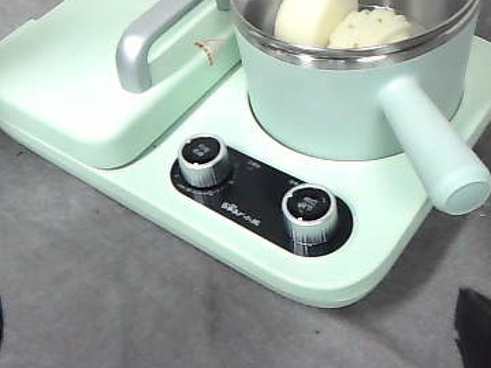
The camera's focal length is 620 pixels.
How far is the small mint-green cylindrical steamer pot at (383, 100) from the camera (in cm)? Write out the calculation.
True span ≈ 13.7 cm
Edge pixels: (243, 65), (466, 56)
Apparent span = √((466 - 243)² + (65 - 56)²) = 223 px
Distance = focal length · true span / apparent span = 620 · 13.7 / 223 = 38.1 cm
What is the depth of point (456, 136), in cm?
32.1
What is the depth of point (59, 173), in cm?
52.0
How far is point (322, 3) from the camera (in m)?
0.405
